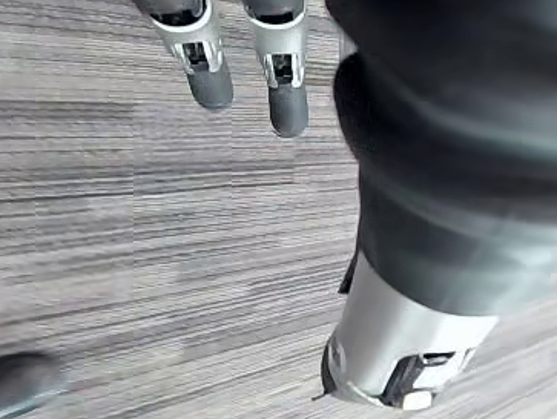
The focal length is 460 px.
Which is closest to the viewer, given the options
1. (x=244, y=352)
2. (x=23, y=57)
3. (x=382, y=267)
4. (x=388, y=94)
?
(x=388, y=94)

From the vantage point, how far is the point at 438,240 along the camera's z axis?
87 millimetres

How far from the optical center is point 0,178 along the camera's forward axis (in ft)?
1.781

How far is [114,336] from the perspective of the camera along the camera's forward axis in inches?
24.24

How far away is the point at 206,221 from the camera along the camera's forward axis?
645 millimetres

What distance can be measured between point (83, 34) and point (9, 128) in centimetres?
12.7

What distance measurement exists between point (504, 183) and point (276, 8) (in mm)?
96

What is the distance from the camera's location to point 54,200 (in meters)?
0.567

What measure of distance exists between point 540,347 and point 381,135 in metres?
1.160

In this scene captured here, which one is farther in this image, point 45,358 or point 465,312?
point 45,358

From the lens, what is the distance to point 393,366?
0.153 metres

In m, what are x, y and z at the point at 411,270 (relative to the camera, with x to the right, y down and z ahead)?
(0.030, 0.014, 0.101)

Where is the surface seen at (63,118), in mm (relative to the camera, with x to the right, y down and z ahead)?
(-234, -100, 558)

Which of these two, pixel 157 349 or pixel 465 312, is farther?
pixel 157 349

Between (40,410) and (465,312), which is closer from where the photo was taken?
(465,312)

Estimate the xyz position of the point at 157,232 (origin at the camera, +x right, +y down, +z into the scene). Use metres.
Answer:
(-0.148, 0.030, 0.621)

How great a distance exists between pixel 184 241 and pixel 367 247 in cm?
54.5

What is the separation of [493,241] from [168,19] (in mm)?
110

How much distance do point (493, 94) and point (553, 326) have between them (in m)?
1.192

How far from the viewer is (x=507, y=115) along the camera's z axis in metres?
0.062

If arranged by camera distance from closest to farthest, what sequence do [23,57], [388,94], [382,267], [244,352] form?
1. [388,94]
2. [382,267]
3. [23,57]
4. [244,352]

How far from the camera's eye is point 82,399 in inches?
23.95

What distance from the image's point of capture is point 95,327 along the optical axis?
0.605 metres
